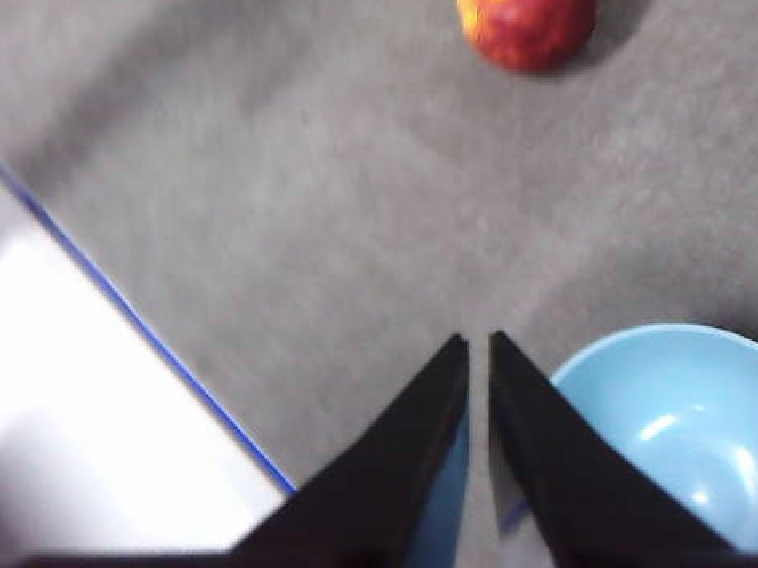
Query: How far is it from the fingertips to the blue bowl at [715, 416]? A rough figure will do.
Result: 21 cm
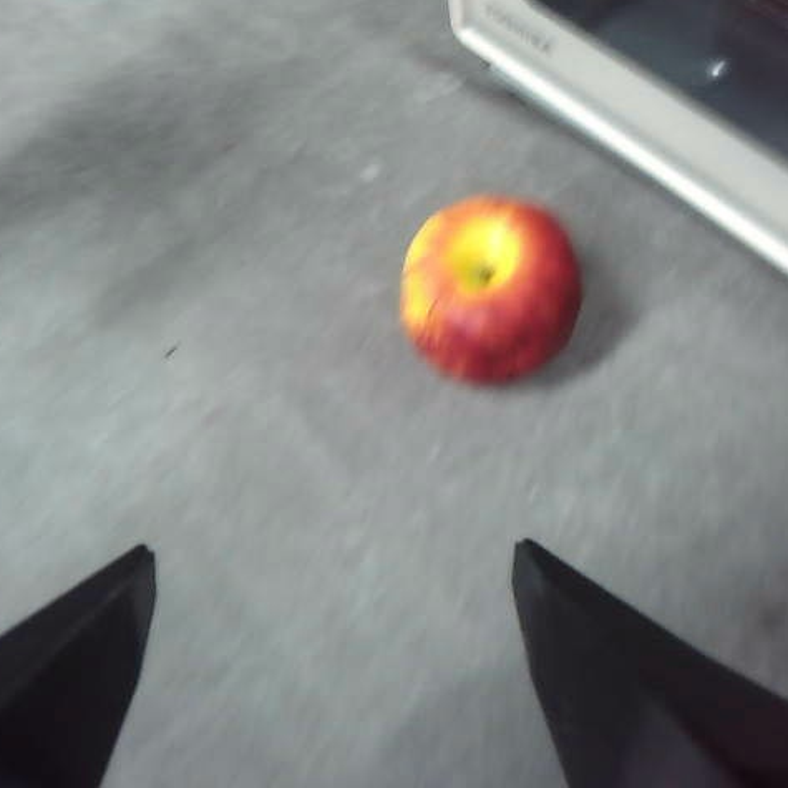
Query: How far is it from the fingertips to the apple? A rough figure will do.
Result: 18 cm
